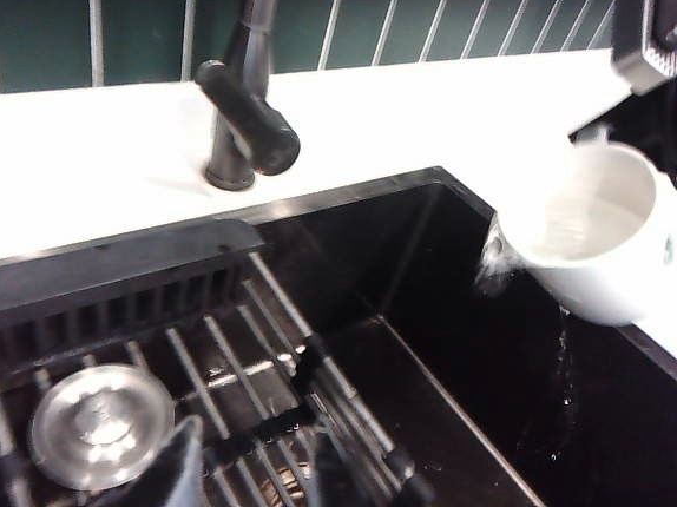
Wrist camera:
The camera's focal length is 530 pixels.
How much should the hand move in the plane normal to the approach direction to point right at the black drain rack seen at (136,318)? left: 12.3cm, then down: 17.7cm
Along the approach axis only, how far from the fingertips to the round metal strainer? around 17.2cm
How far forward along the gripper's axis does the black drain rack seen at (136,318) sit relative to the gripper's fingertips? around 25.2cm
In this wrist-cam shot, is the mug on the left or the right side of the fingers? right
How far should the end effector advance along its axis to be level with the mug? around 22.1cm
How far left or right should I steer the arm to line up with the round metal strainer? left: 12.5cm
